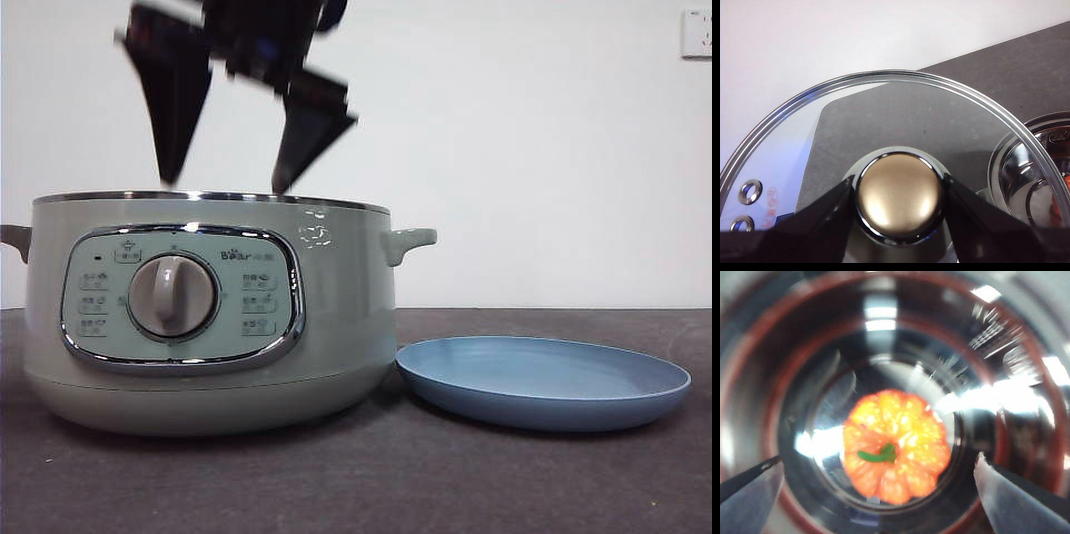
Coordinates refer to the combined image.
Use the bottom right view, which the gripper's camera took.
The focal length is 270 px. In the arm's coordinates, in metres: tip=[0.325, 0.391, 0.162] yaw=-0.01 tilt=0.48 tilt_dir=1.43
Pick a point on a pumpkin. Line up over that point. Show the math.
Pumpkin: pixel (897, 446)
Where the gripper would land: (875, 458)
Error right in the picture ≈ 0.014 m
Error up in the picture ≈ 0.007 m
Picture right, in the arm's axes = (cos(yaw), sin(yaw)) = (cos(-0.01), sin(-0.01)) = (1.000, -0.010)
Picture up, in the arm's axes = (-sin(yaw), cos(yaw)) = (0.010, 1.000)
Move = error right * picture right + error up * picture up = 0.014 * (1.000, -0.010) + 0.007 * (0.010, 1.000) = (0.014, 0.007) m
Target = tip + move = (0.325, 0.391) + (0.014, 0.007) = (0.339, 0.398) m
Distance to move = sqrt(0.014^2 + 0.007^2) = 0.016 m
Already lined up (within 0.02 m)? 0.016 < 0.02, so yes
